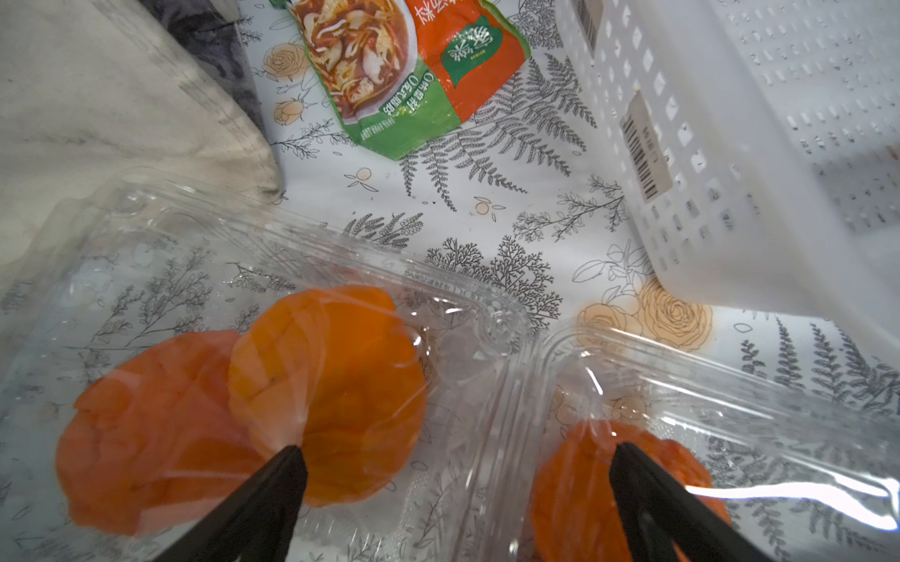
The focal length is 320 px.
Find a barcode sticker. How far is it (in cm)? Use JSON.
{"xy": [648, 158], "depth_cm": 13.6}
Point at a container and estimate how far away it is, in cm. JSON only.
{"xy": [220, 254], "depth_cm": 17.5}
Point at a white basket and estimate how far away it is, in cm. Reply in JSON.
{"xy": [807, 247], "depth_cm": 6.7}
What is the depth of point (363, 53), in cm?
19.3
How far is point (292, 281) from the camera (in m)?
0.17
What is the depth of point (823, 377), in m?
0.16
